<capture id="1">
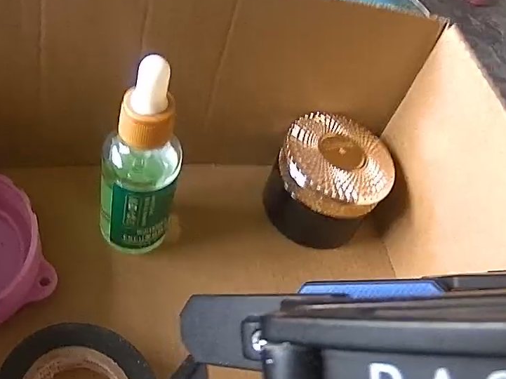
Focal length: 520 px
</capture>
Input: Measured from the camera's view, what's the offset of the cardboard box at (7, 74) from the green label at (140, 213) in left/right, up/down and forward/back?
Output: left 2.3 inches, up 2.4 inches, back 0.7 inches
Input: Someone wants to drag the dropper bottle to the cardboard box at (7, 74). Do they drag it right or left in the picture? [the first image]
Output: left
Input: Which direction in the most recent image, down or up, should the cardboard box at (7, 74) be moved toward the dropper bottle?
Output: down
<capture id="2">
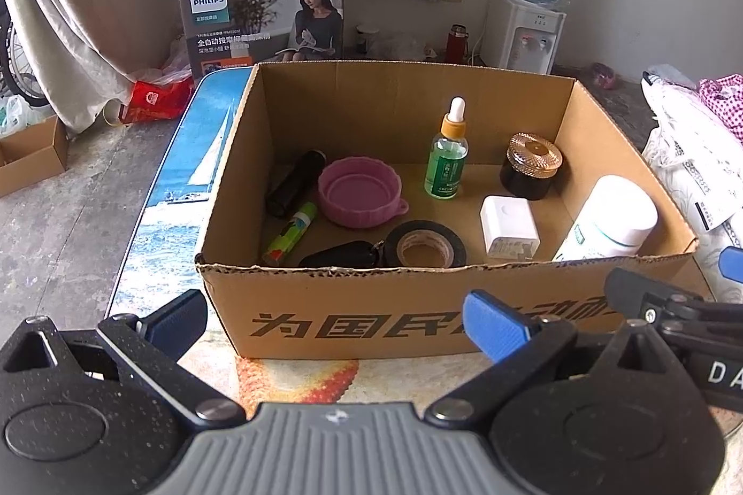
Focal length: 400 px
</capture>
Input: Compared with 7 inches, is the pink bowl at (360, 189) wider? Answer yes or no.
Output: no
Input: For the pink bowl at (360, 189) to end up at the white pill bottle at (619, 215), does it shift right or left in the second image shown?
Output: right
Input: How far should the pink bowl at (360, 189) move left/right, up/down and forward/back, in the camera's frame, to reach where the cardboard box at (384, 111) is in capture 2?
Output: right 0.9 inches, up 2.9 inches, forward 0.1 inches
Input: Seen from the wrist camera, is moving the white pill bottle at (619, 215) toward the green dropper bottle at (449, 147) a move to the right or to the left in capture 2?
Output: left
